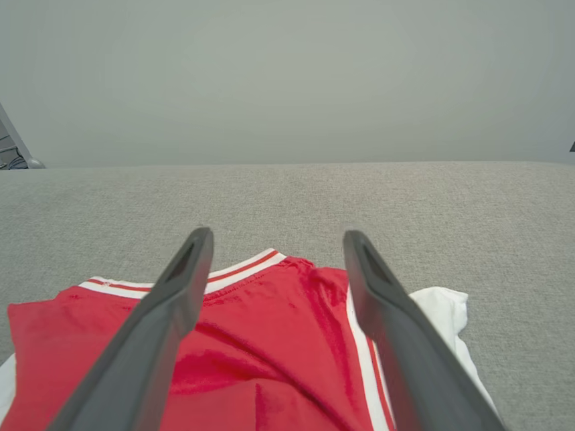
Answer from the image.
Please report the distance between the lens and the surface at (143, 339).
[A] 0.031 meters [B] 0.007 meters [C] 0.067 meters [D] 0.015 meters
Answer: [C]
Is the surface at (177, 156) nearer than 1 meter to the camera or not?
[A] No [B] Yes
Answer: [B]
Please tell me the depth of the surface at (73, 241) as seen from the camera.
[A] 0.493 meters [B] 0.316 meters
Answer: [B]
